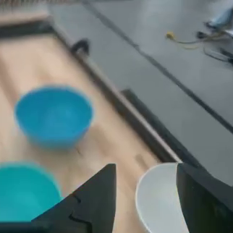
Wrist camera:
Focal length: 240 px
1. Check whether the white bowl @ (163, 206) sits less than 0.2 metres away from the jaw tips.
A: Yes
B: No
B
